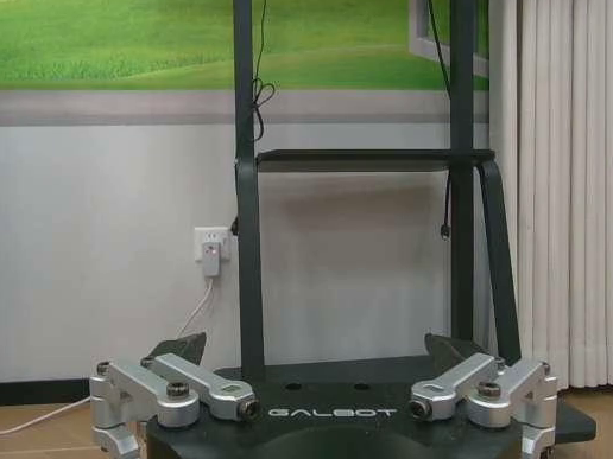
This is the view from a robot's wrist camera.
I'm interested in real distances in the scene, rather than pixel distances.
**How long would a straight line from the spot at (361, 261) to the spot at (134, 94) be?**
About 70.0 cm

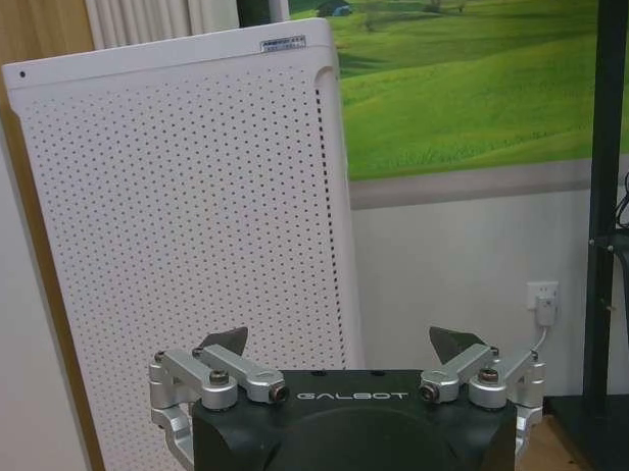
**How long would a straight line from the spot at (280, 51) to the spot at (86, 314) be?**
About 58.9 cm

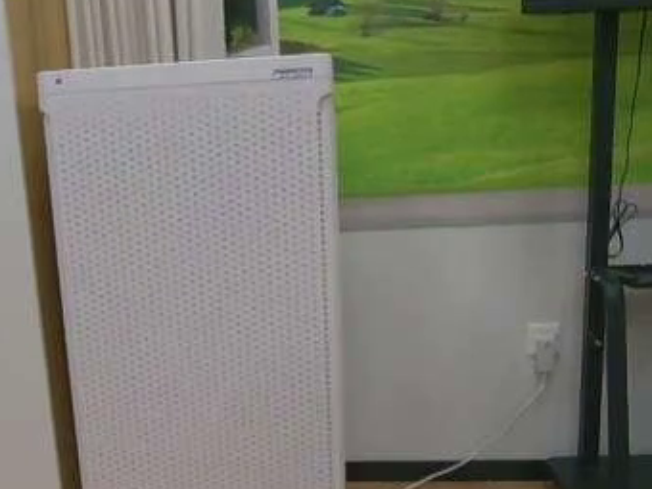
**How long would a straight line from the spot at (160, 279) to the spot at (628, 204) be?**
About 117.1 cm

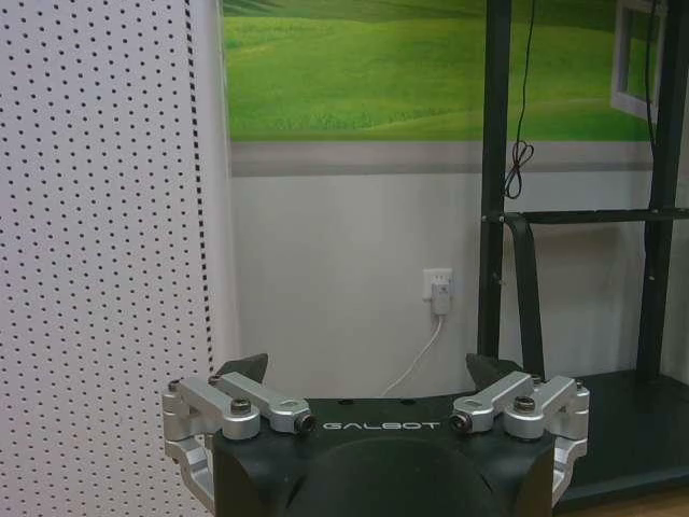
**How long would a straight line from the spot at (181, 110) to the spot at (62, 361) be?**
About 34.0 cm

